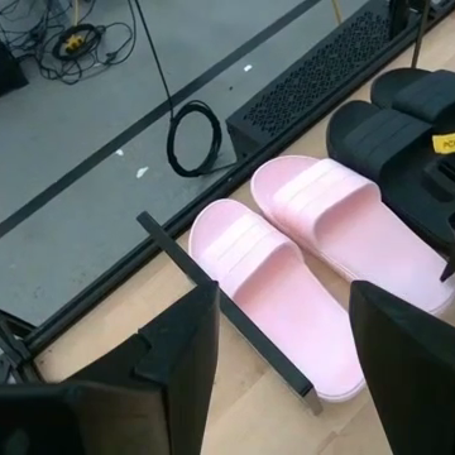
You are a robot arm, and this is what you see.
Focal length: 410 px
tool tip to the shelved pink slide at pixel (317,200) along axis (centimeters):
32
left or right the shelved pink slide at pixel (317,200):
right
